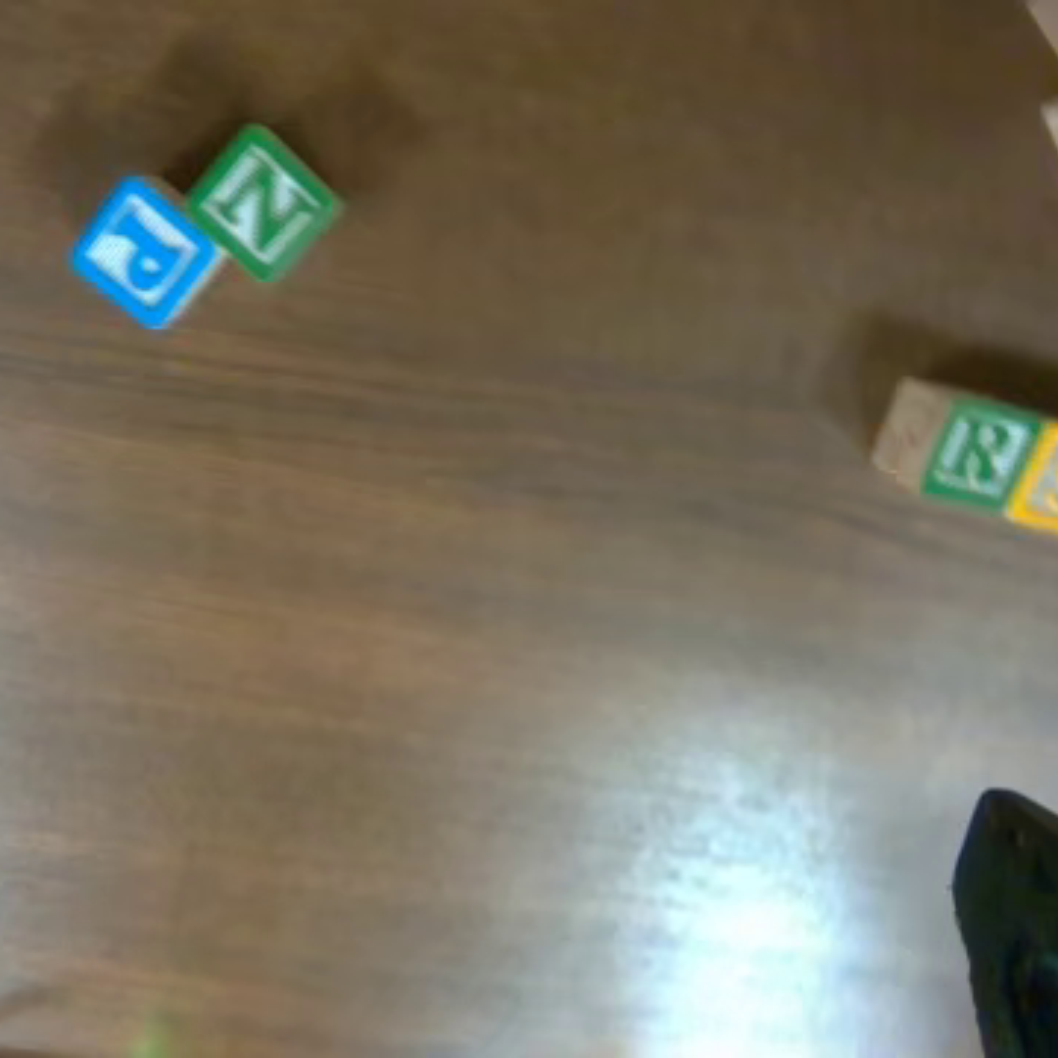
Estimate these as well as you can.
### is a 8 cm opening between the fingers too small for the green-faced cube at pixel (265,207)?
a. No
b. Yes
a

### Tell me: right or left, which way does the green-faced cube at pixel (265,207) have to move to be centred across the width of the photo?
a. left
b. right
b

